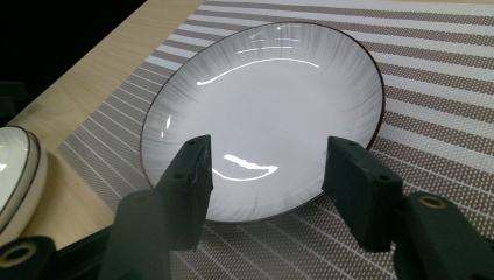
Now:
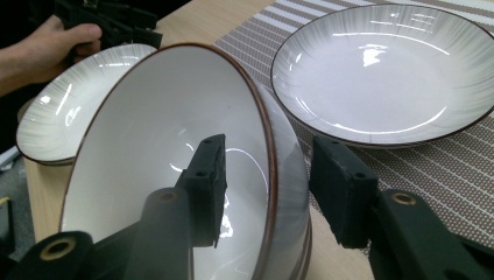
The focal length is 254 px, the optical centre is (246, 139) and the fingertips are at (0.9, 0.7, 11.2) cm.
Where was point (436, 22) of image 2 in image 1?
[312, 37]
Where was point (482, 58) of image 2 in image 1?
[362, 71]
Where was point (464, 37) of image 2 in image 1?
[341, 49]
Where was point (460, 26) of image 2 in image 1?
[334, 37]
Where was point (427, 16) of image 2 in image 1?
[292, 34]
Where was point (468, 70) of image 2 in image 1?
[353, 87]
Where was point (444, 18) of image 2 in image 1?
[318, 31]
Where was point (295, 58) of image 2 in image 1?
[164, 125]
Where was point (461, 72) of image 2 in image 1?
[347, 90]
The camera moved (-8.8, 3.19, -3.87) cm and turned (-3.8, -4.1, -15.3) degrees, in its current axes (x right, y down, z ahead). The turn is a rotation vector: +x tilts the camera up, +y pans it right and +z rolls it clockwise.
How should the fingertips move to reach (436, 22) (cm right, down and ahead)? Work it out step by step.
In image 1: (312, 37)
Lens distortion: small
Without the rotation = (312, 37) rotated by (3.8, 4.1, 15.3) degrees = (362, 39)
Disparity in x = 362 - 436 = -74 px
Pixels from centre = 362 - 246 = 116 px
Depth = (focal length · move right - pixels from centre · move ahead) / disparity = (254 · (-8.8) - 116 · (-3.87)) / (-74) = (-2235.2 - (-448.92)) / (-74) = -1786.28 / (-74) = 24.1 cm
Right of the camera ≈ 18.2 cm
Down from the camera ≈ -11.2 cm
Offset = (right, down, depth) - fingertips = (18.2, -11.2, 24.1) - (0.9, 0.7, 11.2) = (17.3, -11.9, 12.9) cm
If I closed now, would that point be between the fingertips? no
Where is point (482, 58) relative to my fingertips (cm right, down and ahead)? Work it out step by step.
In image 1: (362, 71)
Lens distortion: small
Without the rotation = (362, 71) rotated by (3.8, 4.1, 15.3) degrees = (404, 87)
Disparity in x = 404 - 482 = -78 px
Pixels from centre = 404 - 246 = 158 px
Depth = (focal length · move right - pixels from centre · move ahead) / disparity = (254 · (-8.8) - 158 · (-3.87)) / (-78) = (-2235.2 - (-611.46)) / (-78) = -1623.74 / (-78) = 20.8 cm
Right of the camera ≈ 19.5 cm
Down from the camera ≈ -6.7 cm
Offset = (right, down, depth) - fingertips = (19.5, -6.7, 20.8) - (0.9, 0.7, 11.2) = (18.6, -7.4, 9.6) cm
If I closed now, would that point be between the fingertips? no
